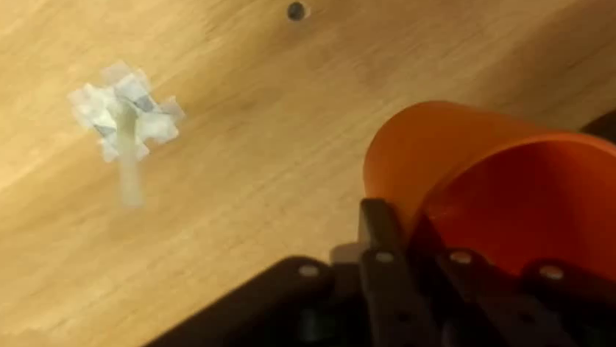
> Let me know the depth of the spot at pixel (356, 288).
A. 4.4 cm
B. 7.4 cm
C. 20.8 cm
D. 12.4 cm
D
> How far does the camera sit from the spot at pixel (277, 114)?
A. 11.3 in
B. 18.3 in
A
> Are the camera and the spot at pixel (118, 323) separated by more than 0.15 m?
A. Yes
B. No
A
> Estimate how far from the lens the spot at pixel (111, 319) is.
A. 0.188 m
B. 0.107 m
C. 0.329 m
C
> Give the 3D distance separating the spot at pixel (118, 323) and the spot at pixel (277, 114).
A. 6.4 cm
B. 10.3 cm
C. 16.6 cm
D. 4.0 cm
C
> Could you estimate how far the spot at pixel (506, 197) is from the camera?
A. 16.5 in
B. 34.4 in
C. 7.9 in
C
